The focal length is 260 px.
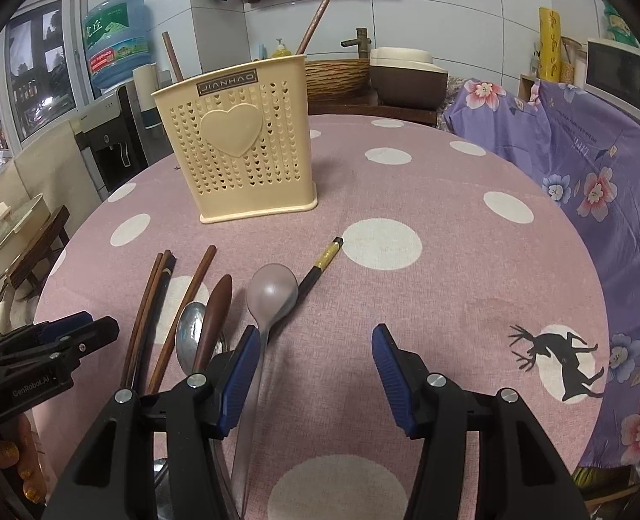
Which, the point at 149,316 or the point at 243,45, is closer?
the point at 149,316

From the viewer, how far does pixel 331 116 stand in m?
0.560

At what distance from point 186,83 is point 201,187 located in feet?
0.359

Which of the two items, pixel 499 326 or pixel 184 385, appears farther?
pixel 499 326

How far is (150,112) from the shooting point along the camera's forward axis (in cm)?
63.2

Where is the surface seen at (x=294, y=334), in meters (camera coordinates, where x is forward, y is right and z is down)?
(0.166, -0.017, 0.049)

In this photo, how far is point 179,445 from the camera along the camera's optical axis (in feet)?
0.152

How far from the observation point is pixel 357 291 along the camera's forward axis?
7.38 inches

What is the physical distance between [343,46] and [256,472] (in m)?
1.161

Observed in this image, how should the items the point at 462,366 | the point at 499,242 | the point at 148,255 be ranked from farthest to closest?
the point at 148,255
the point at 499,242
the point at 462,366

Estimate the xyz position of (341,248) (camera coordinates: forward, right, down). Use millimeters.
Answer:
(222, 18, -10)

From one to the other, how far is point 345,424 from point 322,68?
2.761ft

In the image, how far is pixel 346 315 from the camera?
17.4 centimetres

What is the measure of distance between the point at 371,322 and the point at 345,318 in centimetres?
1.7

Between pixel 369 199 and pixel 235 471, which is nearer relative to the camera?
pixel 235 471

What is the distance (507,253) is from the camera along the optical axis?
0.200 metres

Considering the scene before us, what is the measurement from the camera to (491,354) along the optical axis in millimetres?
137

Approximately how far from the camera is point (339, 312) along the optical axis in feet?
0.577

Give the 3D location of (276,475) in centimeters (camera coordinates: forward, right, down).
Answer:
(10.1, -2.2, 11.2)

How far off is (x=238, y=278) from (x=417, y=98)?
695 mm

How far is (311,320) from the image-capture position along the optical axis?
172 mm

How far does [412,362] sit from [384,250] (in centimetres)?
13.8

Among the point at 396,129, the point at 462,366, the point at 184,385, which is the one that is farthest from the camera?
the point at 396,129
